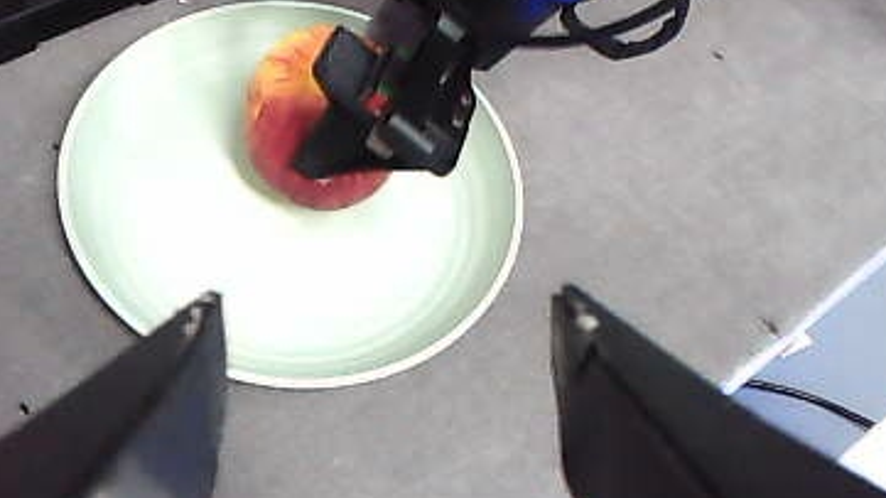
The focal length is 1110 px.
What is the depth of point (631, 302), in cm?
50.1
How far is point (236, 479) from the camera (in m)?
0.426
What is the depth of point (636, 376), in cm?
10.6
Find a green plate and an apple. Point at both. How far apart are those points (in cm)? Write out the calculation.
Green plate: at (342, 298), depth ≈ 47.8 cm
Apple: at (288, 101), depth ≈ 45.1 cm
Offset in the image plane ≈ 8.7 cm
Depth offset = 47.8 - 45.1 = 2.7 cm
Straight-line distance = √(offset in the image plane² + depth offset²) = √(8.7² + 2.7²) = 9.1 cm
